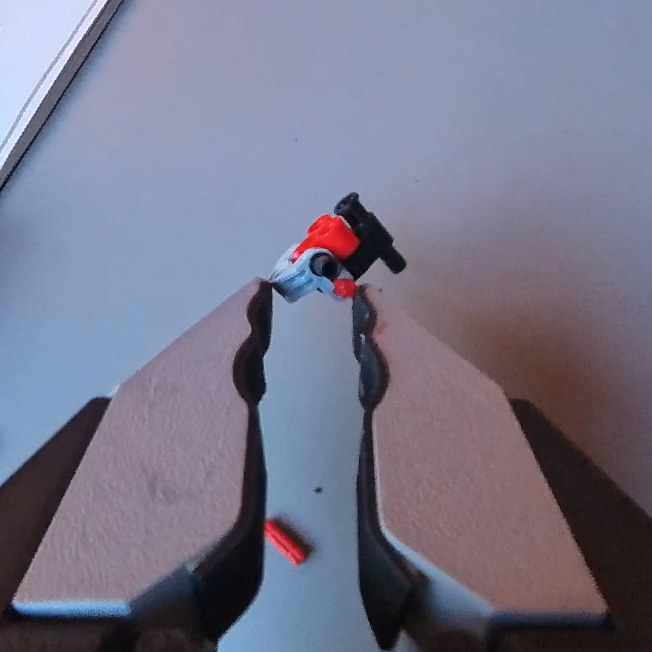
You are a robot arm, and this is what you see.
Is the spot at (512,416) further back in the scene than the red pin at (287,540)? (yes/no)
No.
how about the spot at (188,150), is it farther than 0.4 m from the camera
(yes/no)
No.
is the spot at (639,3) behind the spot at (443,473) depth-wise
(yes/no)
Yes.
